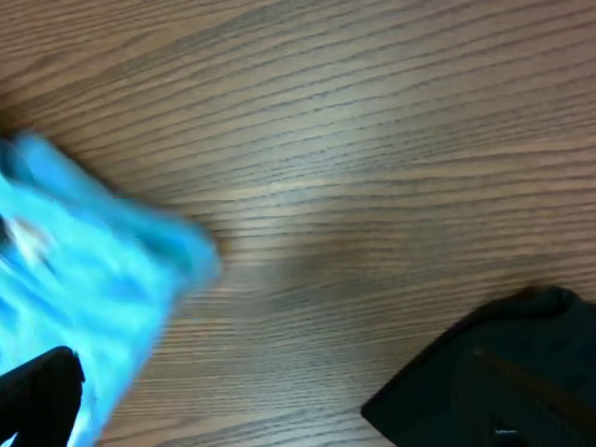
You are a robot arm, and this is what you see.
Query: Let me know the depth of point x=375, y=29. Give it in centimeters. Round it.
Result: The camera is 27 centimeters from point x=375, y=29.
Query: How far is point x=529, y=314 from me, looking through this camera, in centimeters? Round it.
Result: Close to 27 centimeters.
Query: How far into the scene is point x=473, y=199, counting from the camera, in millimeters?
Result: Maybe 272 millimeters.
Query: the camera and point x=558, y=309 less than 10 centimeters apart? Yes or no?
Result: no
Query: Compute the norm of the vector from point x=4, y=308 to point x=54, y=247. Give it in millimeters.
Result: Straight line: 64 millimeters.
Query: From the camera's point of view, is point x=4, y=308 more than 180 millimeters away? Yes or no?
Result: yes
